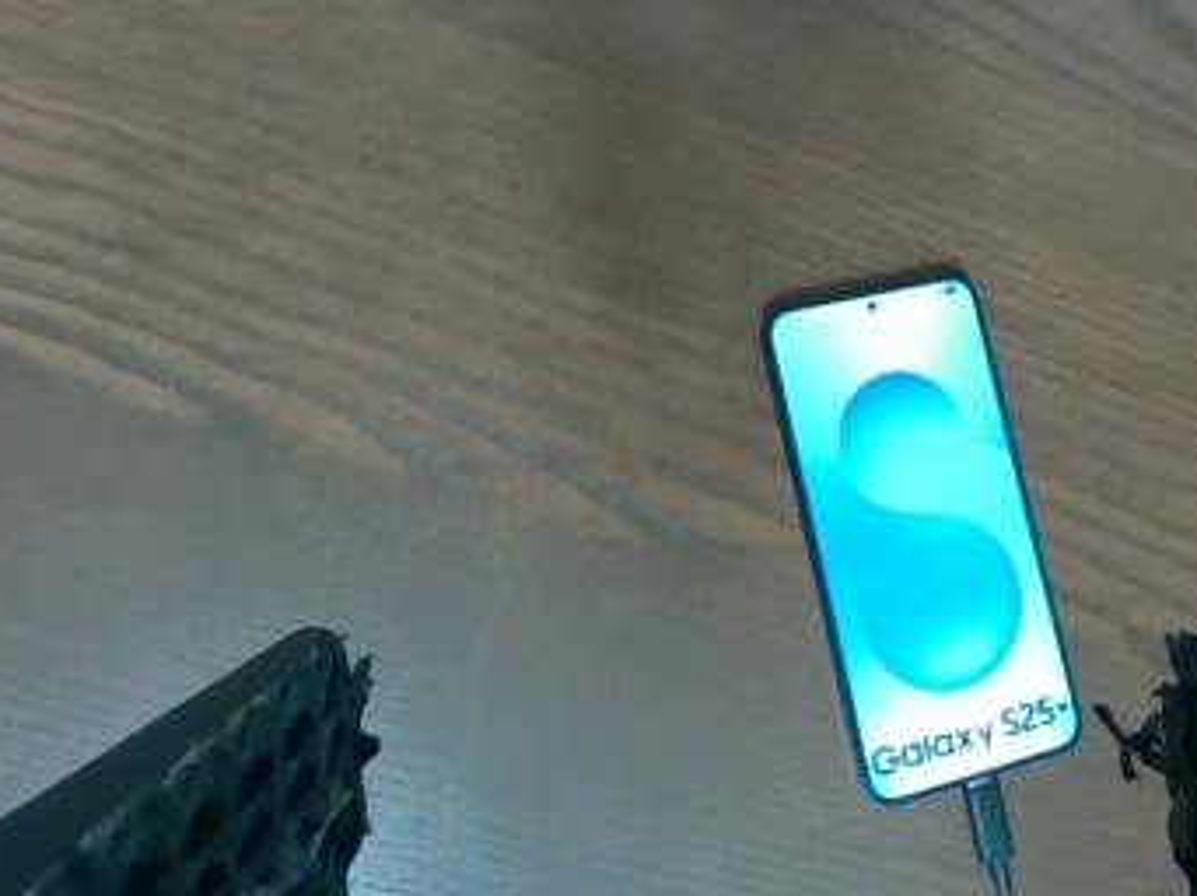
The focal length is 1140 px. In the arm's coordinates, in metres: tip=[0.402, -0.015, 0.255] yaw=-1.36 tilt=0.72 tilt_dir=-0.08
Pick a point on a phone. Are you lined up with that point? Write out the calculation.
Phone: pixel (950, 663)
Going straight down, the gripper lands at: (534, 595)
Gap right in the image: about 0.130 m
Gap up in the image: about -0.020 m
Image right, in the arm's axes = (cos(yaw), sin(yaw)) = (cos(-1.36), sin(-1.36)) = (0.209, -0.978)
Image up, in the arm's axes = (-sin(yaw), cos(yaw)) = (0.978, 0.209)
Move = gap right * image right + gap up * image up = 0.130 * (0.209, -0.978) + (-0.020) * (0.978, 0.209) = (0.008, -0.131) m
Target = tip + move = (0.402, -0.015) + (0.008, -0.131) = (0.410, -0.146) m
Length of the move = sqrt(0.008^2 + (-0.131)^2) = 0.131 m
Lined up (within 0.02 m)? 0.131 >= 0.02, so no
